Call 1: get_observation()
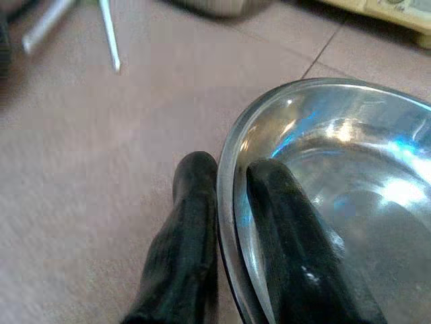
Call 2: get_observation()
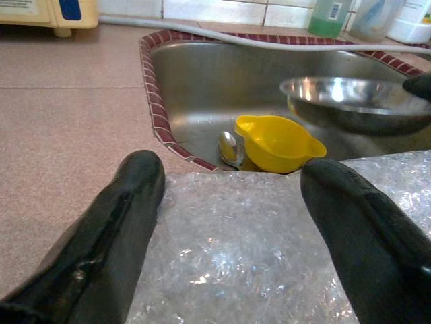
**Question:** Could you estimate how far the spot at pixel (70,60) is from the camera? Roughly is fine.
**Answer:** ~283 millimetres

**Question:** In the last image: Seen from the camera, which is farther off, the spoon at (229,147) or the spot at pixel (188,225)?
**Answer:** the spoon at (229,147)

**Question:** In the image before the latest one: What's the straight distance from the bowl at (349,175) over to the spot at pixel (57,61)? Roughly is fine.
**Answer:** ~189 millimetres

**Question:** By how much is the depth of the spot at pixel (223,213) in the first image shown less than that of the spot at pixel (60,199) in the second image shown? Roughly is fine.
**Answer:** 61 millimetres

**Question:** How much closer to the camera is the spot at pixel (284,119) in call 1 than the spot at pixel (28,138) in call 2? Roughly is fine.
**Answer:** 38 millimetres

